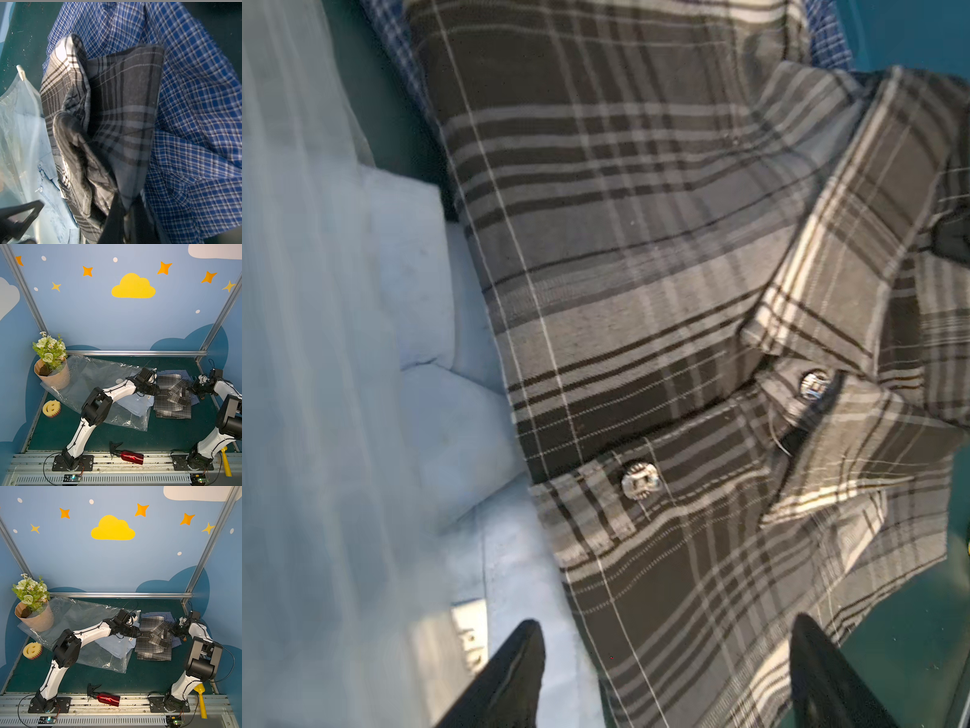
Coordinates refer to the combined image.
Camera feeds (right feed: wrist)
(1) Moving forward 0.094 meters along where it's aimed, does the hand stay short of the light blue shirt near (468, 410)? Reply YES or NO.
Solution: NO
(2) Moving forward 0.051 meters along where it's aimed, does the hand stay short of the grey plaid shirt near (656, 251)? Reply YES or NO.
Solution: YES
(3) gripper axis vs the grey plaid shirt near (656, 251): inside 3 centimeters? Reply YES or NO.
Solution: NO
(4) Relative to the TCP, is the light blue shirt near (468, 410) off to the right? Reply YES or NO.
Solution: NO
